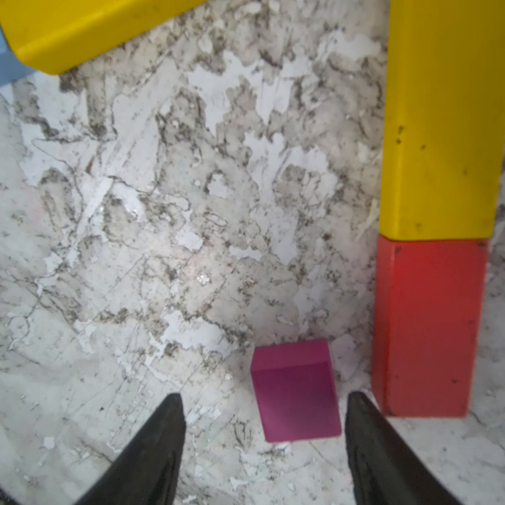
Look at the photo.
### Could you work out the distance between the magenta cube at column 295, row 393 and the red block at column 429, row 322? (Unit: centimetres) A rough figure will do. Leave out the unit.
5

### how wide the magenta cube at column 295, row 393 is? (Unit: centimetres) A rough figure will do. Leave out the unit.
3

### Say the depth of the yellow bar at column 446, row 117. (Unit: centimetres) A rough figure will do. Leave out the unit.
8

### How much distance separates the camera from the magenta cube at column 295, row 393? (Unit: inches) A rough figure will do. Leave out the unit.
4

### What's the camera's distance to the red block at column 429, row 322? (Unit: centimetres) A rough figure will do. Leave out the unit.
9

